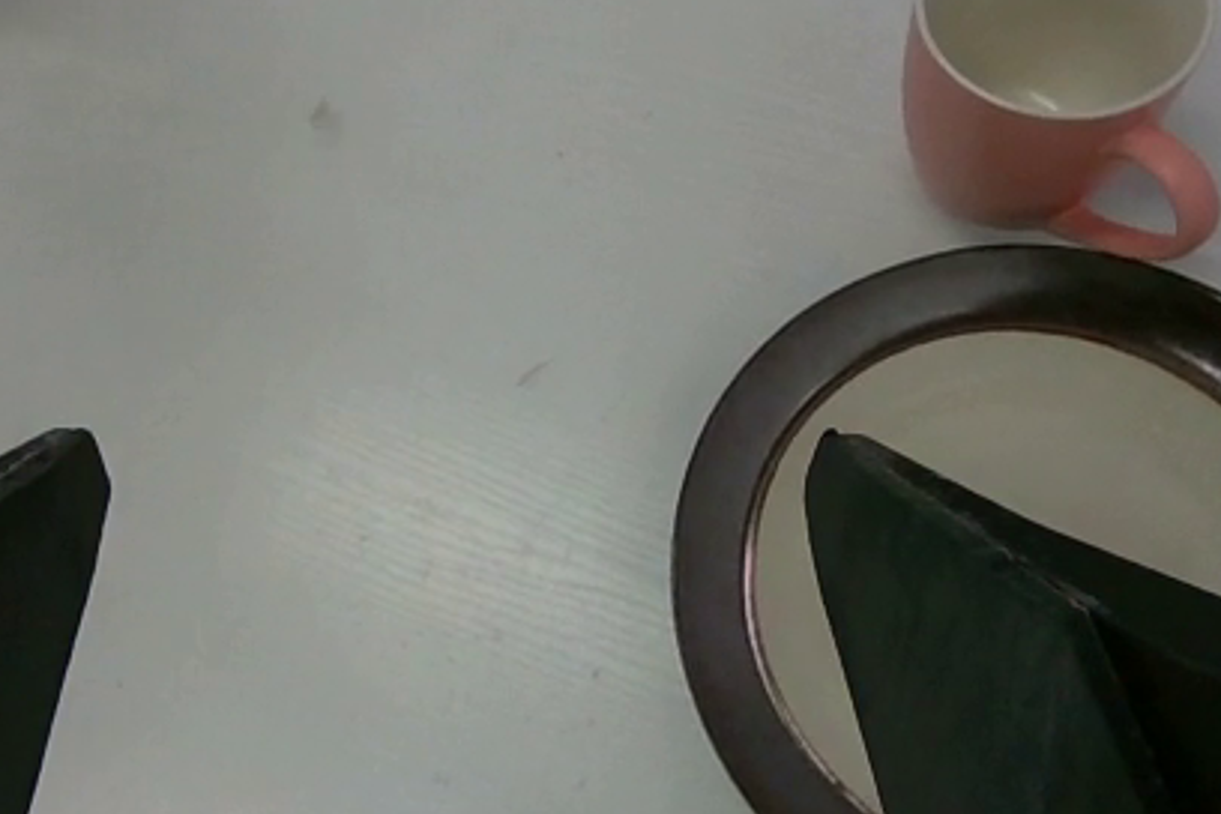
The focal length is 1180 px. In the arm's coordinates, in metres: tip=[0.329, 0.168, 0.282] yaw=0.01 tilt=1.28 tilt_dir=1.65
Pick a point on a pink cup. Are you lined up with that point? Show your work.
Pink cup: pixel (1057, 55)
Spot straight below the gripper: (647, 675)
Offset right in the picture ≈ 0.155 m
Offset up in the picture ≈ 0.191 m
Picture right, in the arm's axes = (cos(yaw), sin(yaw)) = (cos(0.01), sin(0.01)) = (1.000, 0.010)
Picture up, in the arm's axes = (-sin(yaw), cos(yaw)) = (-0.010, 1.000)
Move = offset right × picture right + offset up × picture up = 0.155 × (1.000, 0.010) + 0.191 × (-0.010, 1.000) = (0.153, 0.193) m
Goal = tip + move = (0.329, 0.168) + (0.153, 0.193) = (0.482, 0.361) m
Length of the move = √(0.153² + 0.193²) = 0.246 m
Lined up (within 0.02 m)? 0.246 ≥ 0.02, so no
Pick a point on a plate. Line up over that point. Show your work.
Plate: pixel (728, 474)
Spot straight below the gripper: (647, 675)
Offset right in the picture ≈ 0.034 m
Offset up in the picture ≈ 0.062 m
Picture right, in the arm's axes = (cos(yaw), sin(yaw)) = (cos(0.01), sin(0.01)) = (1.000, 0.010)
Picture up, in the arm's axes = (-sin(yaw), cos(yaw)) = (-0.010, 1.000)
Move = offset right × picture right + offset up × picture up = 0.034 × (1.000, 0.010) + 0.062 × (-0.010, 1.000) = (0.033, 0.062) m
Goal = tip + move = (0.329, 0.168) + (0.033, 0.062) = (0.362, 0.230) m
Length of the move = √(0.033² + 0.062²) = 0.070 m
Lined up before the move (within 0.02 m)? 0.070 ≥ 0.02, so no
